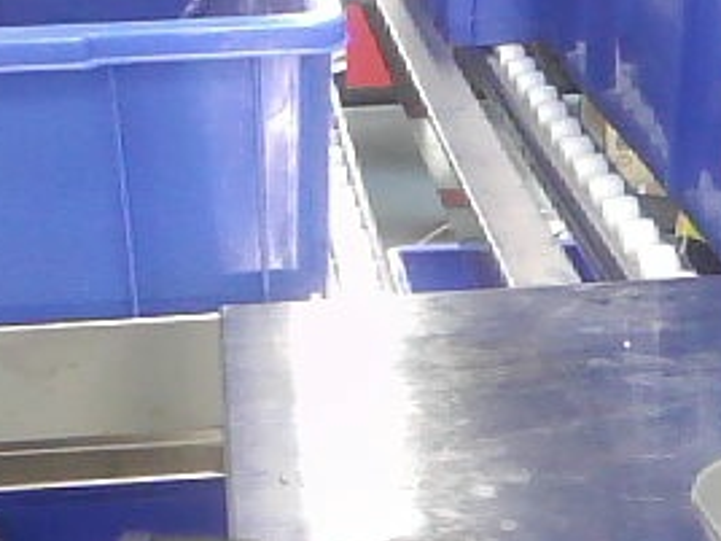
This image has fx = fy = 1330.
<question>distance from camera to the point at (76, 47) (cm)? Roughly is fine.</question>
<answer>About 58 centimeters.</answer>
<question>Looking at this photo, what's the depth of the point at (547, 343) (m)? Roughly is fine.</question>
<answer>Approximately 0.58 meters.</answer>
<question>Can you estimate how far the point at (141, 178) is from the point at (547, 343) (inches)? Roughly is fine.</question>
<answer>roughly 8 inches</answer>
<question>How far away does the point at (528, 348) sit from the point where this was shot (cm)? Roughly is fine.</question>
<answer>About 58 centimeters from the camera.</answer>
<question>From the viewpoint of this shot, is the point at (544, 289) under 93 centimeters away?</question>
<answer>Yes.</answer>
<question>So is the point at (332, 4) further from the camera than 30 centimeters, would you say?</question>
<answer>Yes.</answer>
